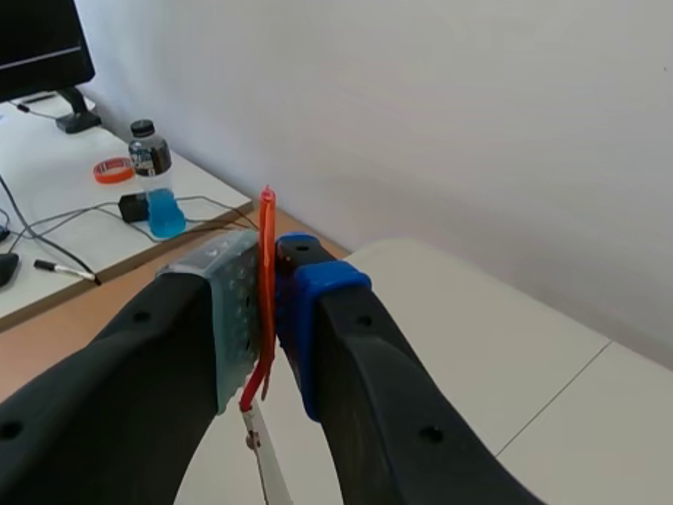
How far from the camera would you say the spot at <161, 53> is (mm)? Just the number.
1237
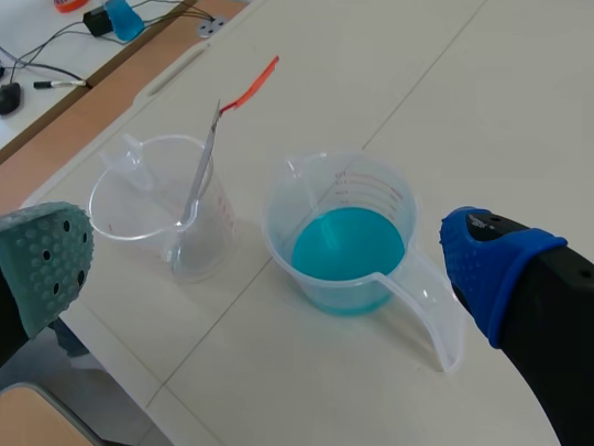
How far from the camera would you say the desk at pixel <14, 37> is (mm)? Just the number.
1096
